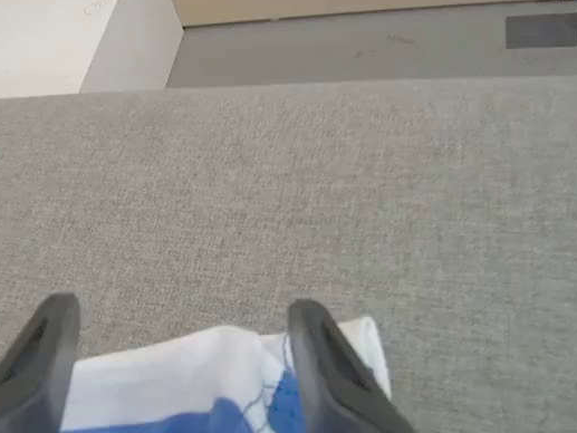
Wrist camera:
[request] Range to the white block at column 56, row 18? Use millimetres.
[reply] 606 mm
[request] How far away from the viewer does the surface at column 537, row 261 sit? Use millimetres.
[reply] 149 mm
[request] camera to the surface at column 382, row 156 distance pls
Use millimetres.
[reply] 178 mm
